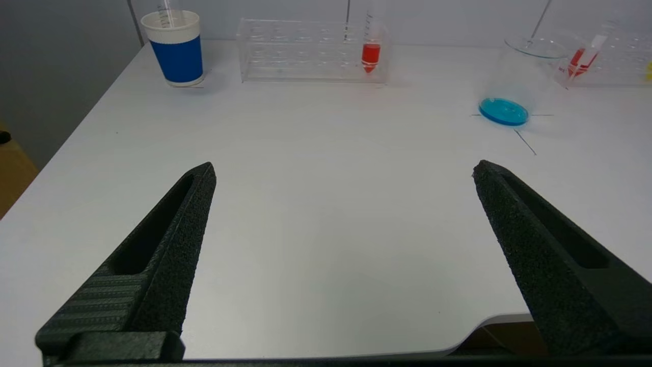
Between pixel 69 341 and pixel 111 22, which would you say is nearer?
pixel 69 341

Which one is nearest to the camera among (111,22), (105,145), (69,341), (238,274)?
(69,341)

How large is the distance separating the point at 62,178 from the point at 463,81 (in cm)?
59.5

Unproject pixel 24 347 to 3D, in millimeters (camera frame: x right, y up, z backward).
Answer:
(-217, -121, -237)

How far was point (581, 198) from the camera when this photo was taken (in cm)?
37.1

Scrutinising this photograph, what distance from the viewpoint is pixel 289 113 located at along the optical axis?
467 mm

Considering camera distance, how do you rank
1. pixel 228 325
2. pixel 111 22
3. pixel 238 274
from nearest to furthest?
pixel 228 325 → pixel 238 274 → pixel 111 22

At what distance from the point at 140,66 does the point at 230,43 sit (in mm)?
172

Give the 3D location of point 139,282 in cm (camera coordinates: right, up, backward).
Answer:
(-4.0, -2.2, -7.1)

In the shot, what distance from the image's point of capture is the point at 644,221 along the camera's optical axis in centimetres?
35.0

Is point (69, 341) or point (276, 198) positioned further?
point (276, 198)

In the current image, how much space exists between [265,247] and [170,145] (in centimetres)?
19.7

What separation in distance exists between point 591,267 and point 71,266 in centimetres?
35.4

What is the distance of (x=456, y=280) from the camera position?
291mm

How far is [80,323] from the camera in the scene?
6.3 cm

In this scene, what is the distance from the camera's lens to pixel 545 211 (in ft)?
0.302

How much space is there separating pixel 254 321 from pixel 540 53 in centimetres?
48.5

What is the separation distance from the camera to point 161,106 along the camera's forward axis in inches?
18.38

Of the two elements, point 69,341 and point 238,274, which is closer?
point 69,341

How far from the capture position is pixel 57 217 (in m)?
0.320

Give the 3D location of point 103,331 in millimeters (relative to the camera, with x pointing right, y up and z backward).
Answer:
(-41, -28, -61)

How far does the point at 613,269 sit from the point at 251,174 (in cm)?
33.7

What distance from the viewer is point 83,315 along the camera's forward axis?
6.4cm
